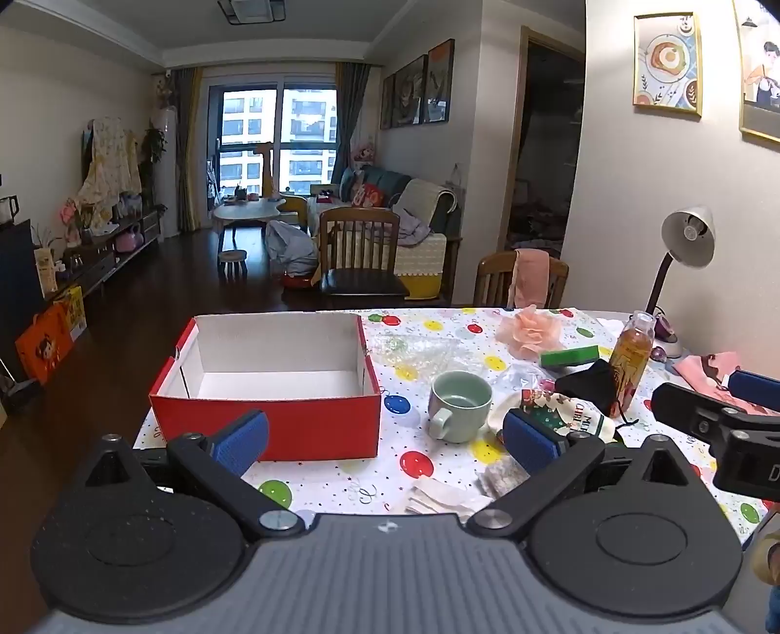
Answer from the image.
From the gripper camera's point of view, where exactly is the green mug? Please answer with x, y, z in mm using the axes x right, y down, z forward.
84, 120, 456
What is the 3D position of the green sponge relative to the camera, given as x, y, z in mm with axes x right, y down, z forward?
339, 52, 580
